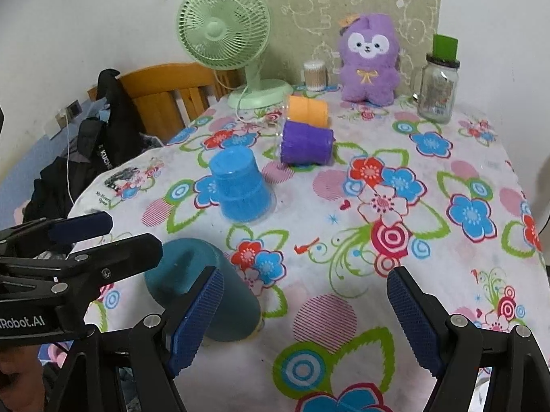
Comparing the purple plush toy and the purple cup at (305, 143), the physically smaller object is the purple cup.
Pushing the blue cup at (245, 198) to the purple plush toy moves it, in depth from the camera, farther
Considering only the image's vertical axis, the way the orange cup at (303, 109) lies from the purple plush toy is down.
Compared with the orange cup at (303, 109), the blue cup at (245, 198) is, in distance from the camera, closer.
If the blue cup at (245, 198) were picked up and set down at the purple plush toy, it would have traveled across the image to the right.
